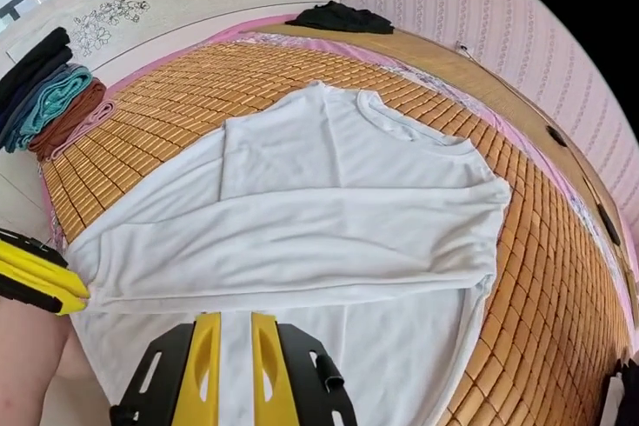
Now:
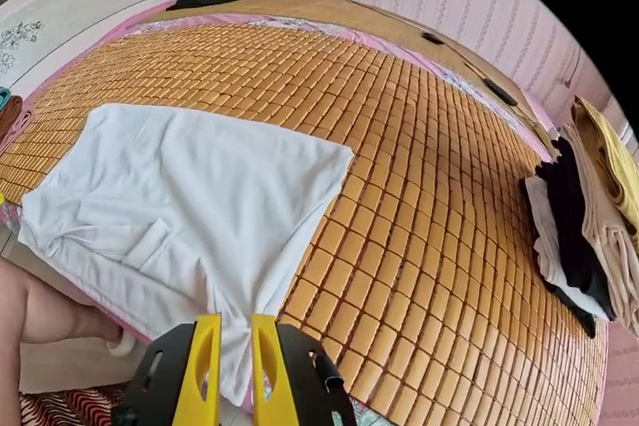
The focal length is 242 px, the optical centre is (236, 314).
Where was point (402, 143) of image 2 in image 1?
[535, 329]
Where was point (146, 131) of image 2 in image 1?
[239, 205]
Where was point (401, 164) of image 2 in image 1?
[525, 369]
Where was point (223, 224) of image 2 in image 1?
hidden
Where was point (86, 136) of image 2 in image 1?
[161, 173]
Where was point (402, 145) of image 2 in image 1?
[533, 333]
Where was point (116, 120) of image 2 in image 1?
[203, 164]
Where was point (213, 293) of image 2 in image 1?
out of view
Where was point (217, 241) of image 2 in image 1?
out of view
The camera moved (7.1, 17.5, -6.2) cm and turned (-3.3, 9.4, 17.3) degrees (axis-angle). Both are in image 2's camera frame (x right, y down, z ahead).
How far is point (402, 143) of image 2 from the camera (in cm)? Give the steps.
In image 1: (535, 329)
Lens distortion: too large to triangulate
Estimated depth ≈ 28.1 cm
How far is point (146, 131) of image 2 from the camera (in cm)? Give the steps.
In image 1: (239, 205)
Lens distortion: too large to triangulate
Estimated depth ≈ 33.4 cm
